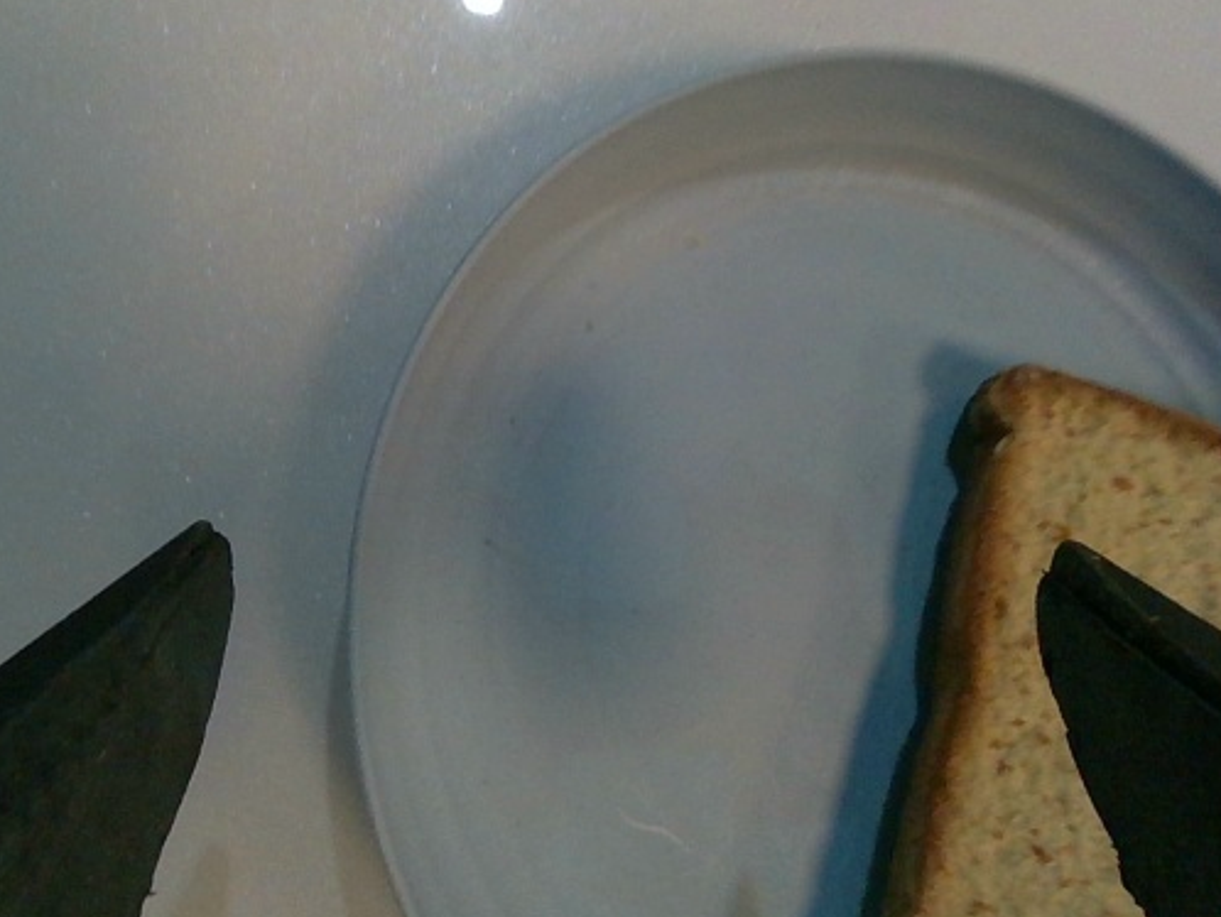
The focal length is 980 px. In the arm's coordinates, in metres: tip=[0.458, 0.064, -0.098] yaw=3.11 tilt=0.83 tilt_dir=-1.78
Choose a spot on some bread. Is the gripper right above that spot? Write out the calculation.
Bread: at (1131, 491)
Going straight down, the gripper lands at: (503, 597)
Error right in the picture ≈ 0.106 m
Error up in the picture ≈ 0.018 m
Picture right, in the arm's axes = (cos(yaw), sin(yaw)) = (cos(3.11), sin(3.11)) = (-1.000, 0.032)
Picture up, in the arm's axes = (-sin(yaw), cos(yaw)) = (-0.032, -1.000)
Move = error right × picture right + error up × picture up = 0.106 × (-1.000, 0.032) + 0.018 × (-0.032, -1.000) = (-0.107, -0.015) m
New position = tip + move = (0.458, 0.064) + (-0.107, -0.015) = (0.351, 0.049) m
Length of the move = √((-0.107)² + (-0.015)²) = 0.108 m
Lined up (within 0.02 m)? 0.108 ≥ 0.02, so no
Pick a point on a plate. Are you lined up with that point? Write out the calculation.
Plate: at (616, 395)
Going straight down, the gripper lands at: (503, 597)
Error right in the picture ≈ 0.020 m
Error up in the picture ≈ 0.037 m
Picture right, in the arm's axes = (cos(yaw), sin(yaw)) = (cos(3.11), sin(3.11)) = (-1.000, 0.032)
Picture up, in the arm's axes = (-sin(yaw), cos(yaw)) = (-0.032, -1.000)
Move = error right × picture right + error up × picture up = 0.020 × (-1.000, 0.032) + 0.037 × (-0.032, -1.000) = (-0.021, -0.036) m
New position = tip + move = (0.458, 0.064) + (-0.021, -0.036) = (0.437, 0.028) m
Length of the move = √((-0.021)² + (-0.036)²) = 0.042 m
Lined up (within 0.02 m)? 0.042 ≥ 0.02, so no
